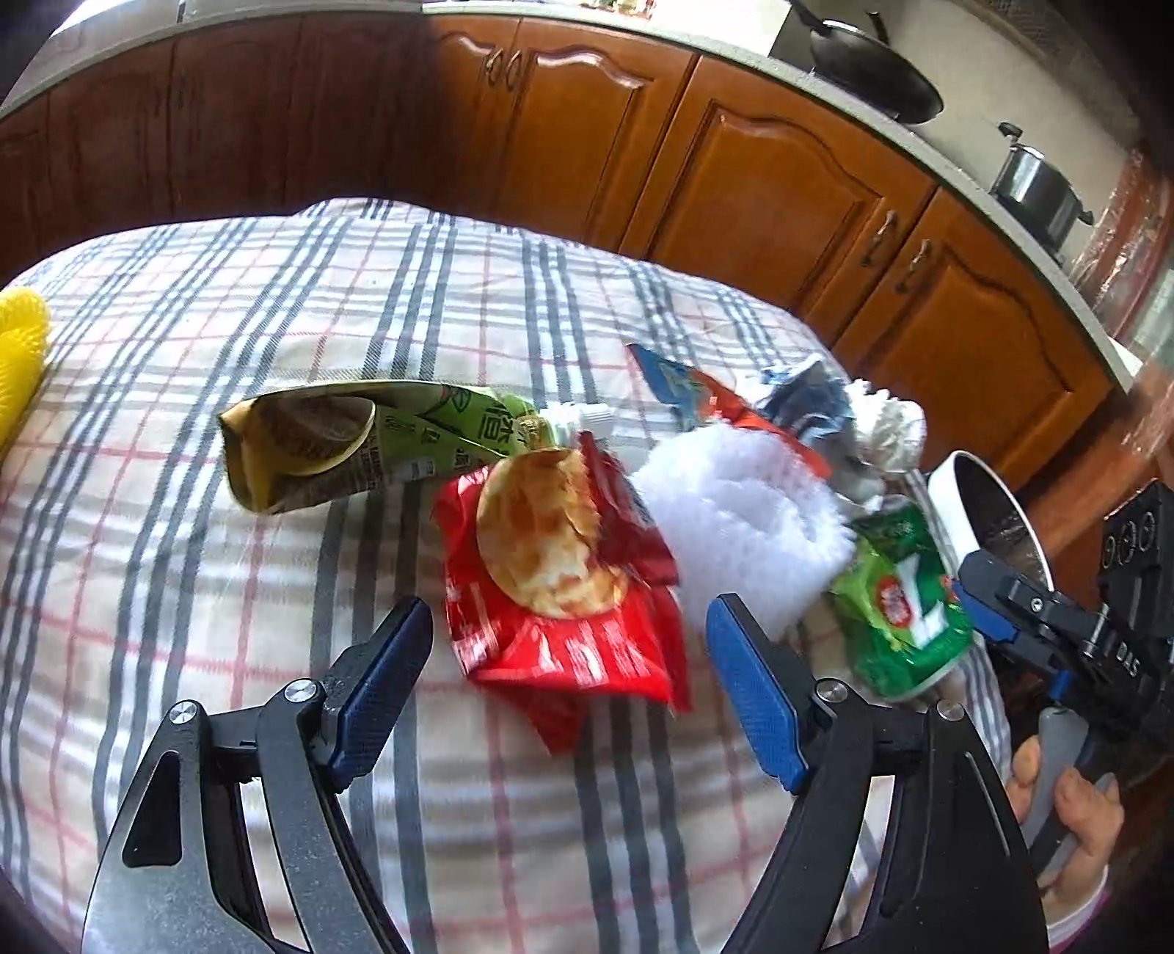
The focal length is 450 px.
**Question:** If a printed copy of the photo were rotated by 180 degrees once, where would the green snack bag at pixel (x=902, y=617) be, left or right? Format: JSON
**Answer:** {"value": "left"}

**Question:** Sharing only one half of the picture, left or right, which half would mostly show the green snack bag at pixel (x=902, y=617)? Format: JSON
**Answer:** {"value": "right"}

